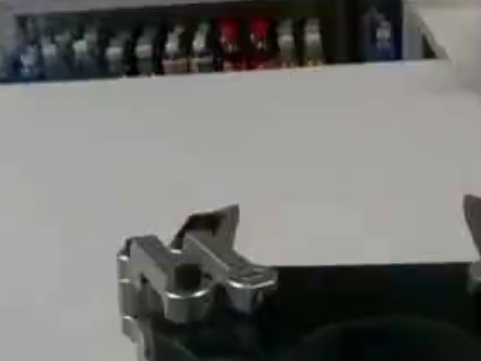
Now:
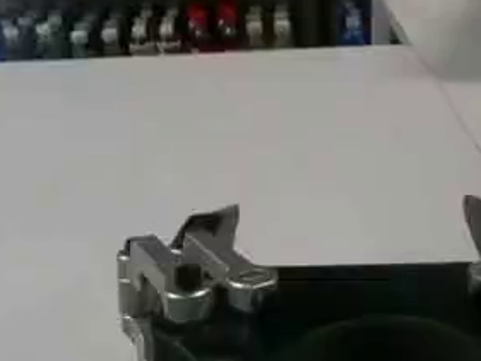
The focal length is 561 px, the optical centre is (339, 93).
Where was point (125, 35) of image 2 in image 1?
[159, 51]
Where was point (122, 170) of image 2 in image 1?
[164, 190]
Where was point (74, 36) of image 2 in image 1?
[110, 53]
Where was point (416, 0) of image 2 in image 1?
[450, 12]
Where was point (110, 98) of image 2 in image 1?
[149, 117]
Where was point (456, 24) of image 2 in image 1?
out of view
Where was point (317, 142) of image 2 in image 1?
[357, 160]
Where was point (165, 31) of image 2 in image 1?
[197, 46]
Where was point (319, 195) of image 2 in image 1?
[361, 215]
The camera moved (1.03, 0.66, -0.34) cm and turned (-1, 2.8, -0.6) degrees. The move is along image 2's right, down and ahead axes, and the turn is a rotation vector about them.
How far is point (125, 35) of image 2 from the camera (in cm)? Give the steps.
Same point in image 1: (159, 51)
Lens distortion: small
Corrected for the turn = (159, 51) rotated by (1, -2.8, 0.6) degrees = (128, 38)
Shift in x = 128 - 125 = 3 px, too small to triangulate
Estimated depth: about 140.2 cm
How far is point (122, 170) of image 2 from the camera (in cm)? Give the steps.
Same point in image 1: (164, 190)
Lens distortion: small
Corrected for the turn = (164, 190) rotated by (1, -2.8, 0.6) degrees = (133, 179)
Shift in x = 133 - 122 = 11 px
Pixels from centre = 133 - 339 = -206 px
Depth = (focal length * move right - pixels from centre * move ahead) / shift = (561 * 1.03 - (-206) * (-0.34)) / 11 = (577.83 - 70.04) / 11 = 507.79 / 11 = 46.2 cm
